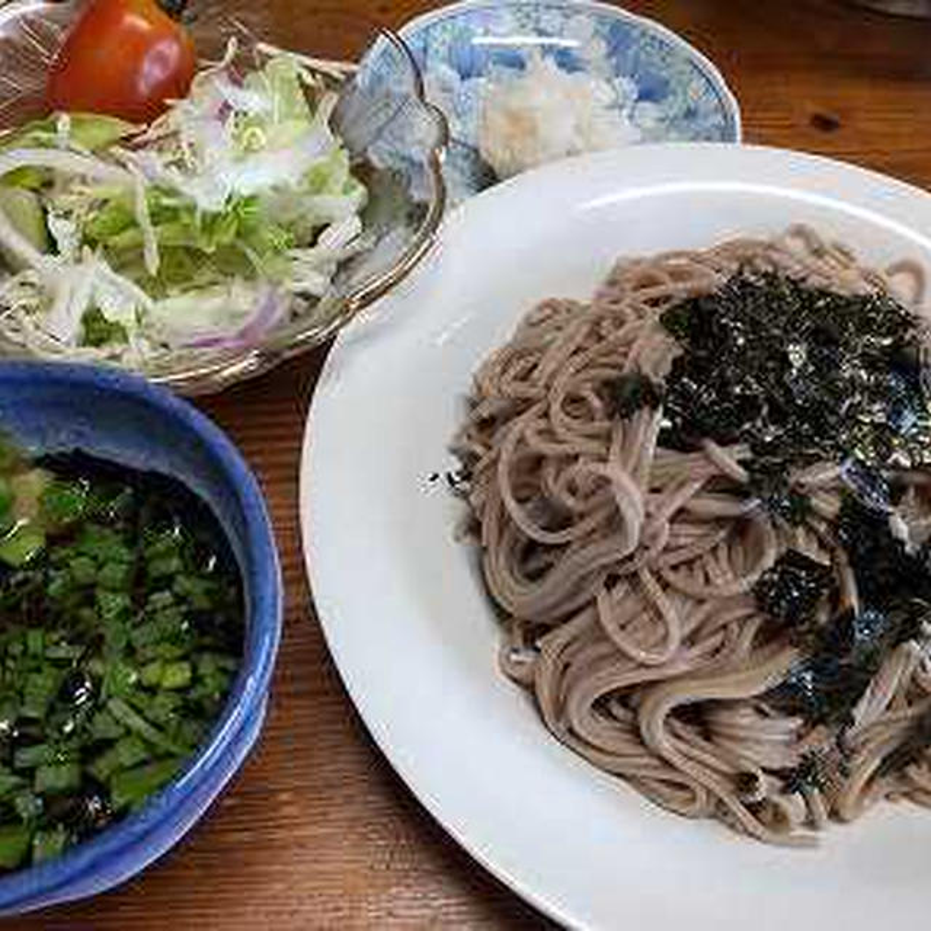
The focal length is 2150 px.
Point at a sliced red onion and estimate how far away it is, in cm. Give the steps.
Pixel: (252, 326)
Edge pixels: (191, 348), (288, 300)
Apparent size = sqrt((288 - 191)**2 + (348 - 300)**2) = 108 px
Actual size ~ 3.0 cm
Depth = focal length * actual size / apparent size = 2150 * 3.0 / 108 = 59.7 cm
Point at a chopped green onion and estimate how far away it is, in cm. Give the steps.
Pixel: (143, 726)
Edge pixels: (106, 703), (182, 754)
Apparent size = sqrt((182 - 106)**2 + (754 - 703)**2) = 92 px
Actual size ~ 2.1 cm
Depth = focal length * actual size / apparent size = 2150 * 2.1 / 92 = 49.1 cm
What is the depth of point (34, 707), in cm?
49.1
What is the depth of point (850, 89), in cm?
71.2
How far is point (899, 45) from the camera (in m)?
0.73
